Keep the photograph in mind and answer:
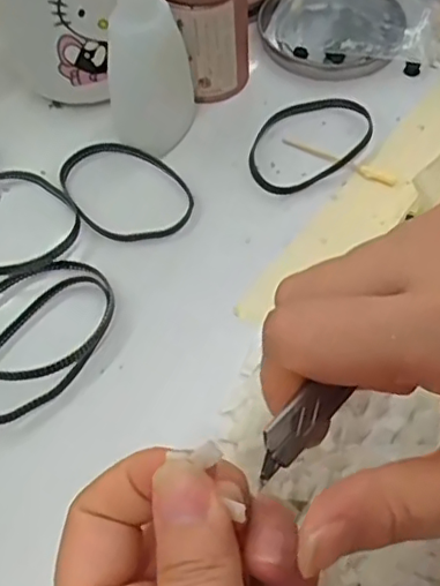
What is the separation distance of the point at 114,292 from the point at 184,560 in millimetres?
151

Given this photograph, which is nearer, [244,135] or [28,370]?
[28,370]

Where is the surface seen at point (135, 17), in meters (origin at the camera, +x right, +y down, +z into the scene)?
(-0.035, -0.115, 0.287)

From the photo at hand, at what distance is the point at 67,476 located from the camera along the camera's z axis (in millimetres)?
241

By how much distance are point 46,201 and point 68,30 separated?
0.254ft

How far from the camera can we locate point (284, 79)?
1.184 feet

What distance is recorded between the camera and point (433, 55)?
347 millimetres

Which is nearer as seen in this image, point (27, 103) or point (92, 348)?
point (92, 348)

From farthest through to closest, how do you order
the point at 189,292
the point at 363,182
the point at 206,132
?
the point at 206,132 > the point at 363,182 > the point at 189,292

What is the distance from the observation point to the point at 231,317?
0.276 m

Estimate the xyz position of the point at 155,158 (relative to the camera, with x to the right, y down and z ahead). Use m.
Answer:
(-0.031, -0.064, 0.324)

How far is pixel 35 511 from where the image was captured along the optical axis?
0.233m

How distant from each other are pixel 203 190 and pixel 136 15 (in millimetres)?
78

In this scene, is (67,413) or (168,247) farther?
(168,247)

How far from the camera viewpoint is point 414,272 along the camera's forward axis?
0.164 metres

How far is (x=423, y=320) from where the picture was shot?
151mm

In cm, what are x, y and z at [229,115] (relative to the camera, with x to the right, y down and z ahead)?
(0.5, -9.2, 35.3)

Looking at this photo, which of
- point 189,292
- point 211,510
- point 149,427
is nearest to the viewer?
point 211,510

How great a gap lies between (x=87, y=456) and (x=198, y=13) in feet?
0.662

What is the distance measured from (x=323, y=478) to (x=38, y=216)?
6.91 inches

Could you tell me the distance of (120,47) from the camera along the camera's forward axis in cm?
29.6

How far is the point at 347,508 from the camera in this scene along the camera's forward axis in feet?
0.488

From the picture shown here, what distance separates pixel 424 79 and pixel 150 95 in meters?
0.142
